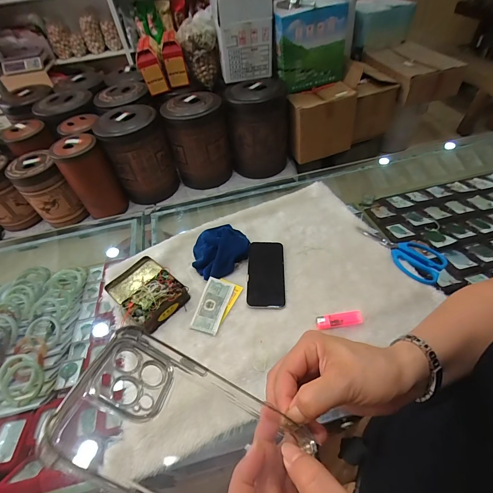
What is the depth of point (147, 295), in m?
0.55
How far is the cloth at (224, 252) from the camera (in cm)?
62.2
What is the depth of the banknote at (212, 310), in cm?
55.2
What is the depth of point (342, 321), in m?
0.51
